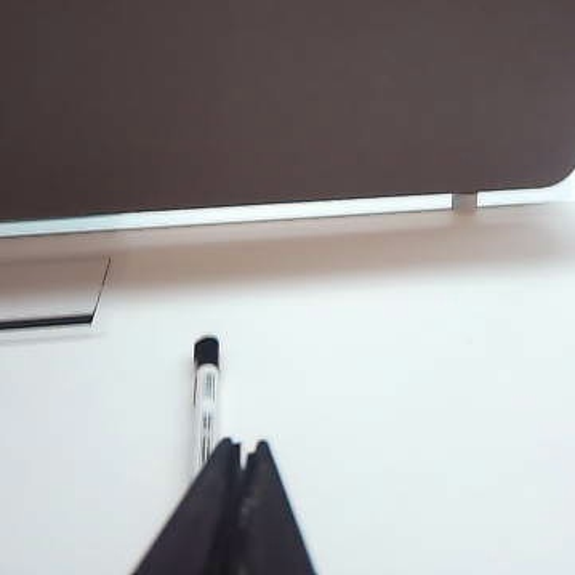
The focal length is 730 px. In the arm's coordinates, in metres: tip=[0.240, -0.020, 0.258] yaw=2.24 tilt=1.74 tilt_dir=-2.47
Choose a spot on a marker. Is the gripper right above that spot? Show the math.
Marker: pixel (205, 404)
Spot straight below the gripper: below the picture
Gap right in the picture: about -0.065 m
Gap up in the picture: about 0.287 m
Picture right, in the arm's axes = (cos(yaw), sin(yaw)) = (cos(2.24), sin(2.24)) = (-0.620, 0.784)
Picture up, in the arm's axes = (-sin(yaw), cos(yaw)) = (-0.784, -0.620)
Move = gap right * picture right + gap up * picture up = -0.065 * (-0.620, 0.784) + 0.287 * (-0.784, -0.620) = (-0.185, -0.229) m
Goal = tip + move = (0.240, -0.020) + (-0.185, -0.229) = (0.055, -0.249) m
Distance to move = sqrt((-0.185)^2 + (-0.229)^2) = 0.294 m
Lined up (within 0.02 m)? 0.294 >= 0.02, so no
